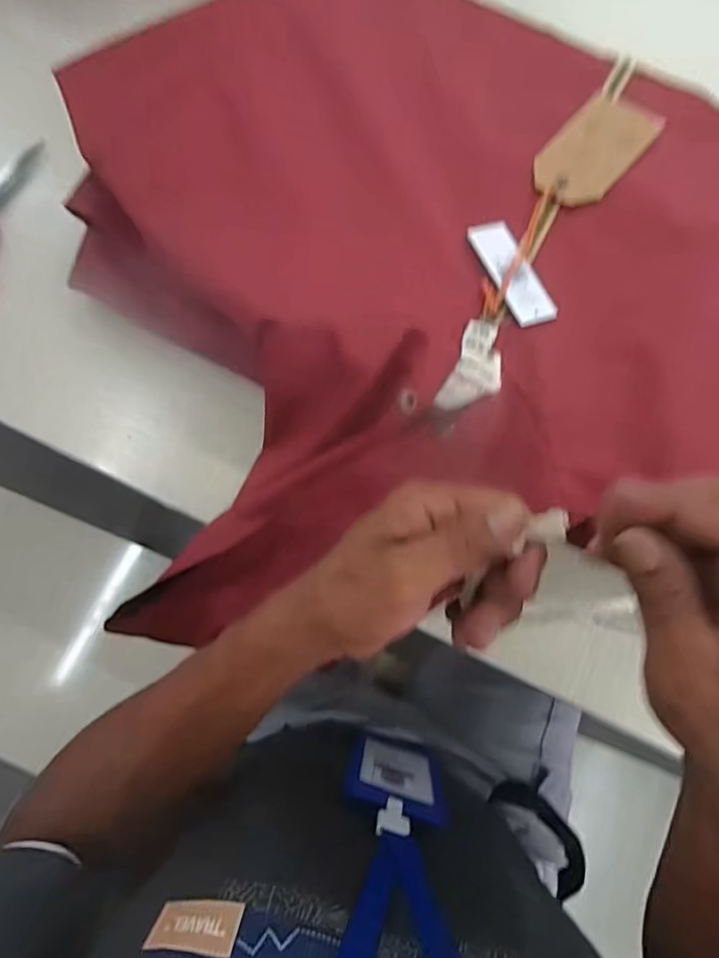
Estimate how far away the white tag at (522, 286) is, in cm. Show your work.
Edge pixels: (483, 224), (542, 324)
Physical size: about 8.2 cm
Size in pixels = sqrt((542 - 483)^2 + (324 - 224)^2) = 116 px
Focal length: about 530 px
Distance from the camera = focal length * physical size / size in pixels = 530 * 8.2 / 116 = 37.5 cm
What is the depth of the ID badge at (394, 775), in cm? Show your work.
Edge pixels: (345, 779), (444, 812)
Physical size: about 7.6 cm
Size in pixels = sqrt((444 - 345)^2 + (812 - 779)^2) = 104 px
Distance from the camera = focal length * physical size / size in pixels = 530 * 7.6 / 104 = 38.7 cm
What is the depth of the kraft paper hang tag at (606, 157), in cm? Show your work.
Edge pixels: (648, 111), (561, 205)
Physical size: about 9.8 cm
Size in pixels = sqrt((648 - 561)^2 + (205 - 111)^2) = 128 px
Distance from the camera = focal length * physical size / size in pixels = 530 * 9.8 / 128 = 40.6 cm
